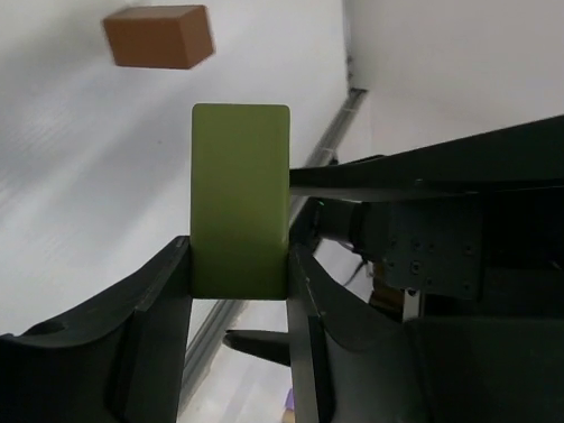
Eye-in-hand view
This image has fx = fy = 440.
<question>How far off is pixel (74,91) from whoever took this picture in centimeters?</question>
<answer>25.1 centimetres</answer>
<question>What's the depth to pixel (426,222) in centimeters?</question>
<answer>18.1 centimetres</answer>
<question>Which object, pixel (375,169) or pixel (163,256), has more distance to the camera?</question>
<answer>Pixel (375,169)</answer>
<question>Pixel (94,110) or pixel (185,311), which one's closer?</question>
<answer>Pixel (185,311)</answer>
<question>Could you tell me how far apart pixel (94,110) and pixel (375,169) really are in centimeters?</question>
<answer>19.2 centimetres</answer>
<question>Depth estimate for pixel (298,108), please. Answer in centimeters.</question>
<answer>55.6 centimetres</answer>
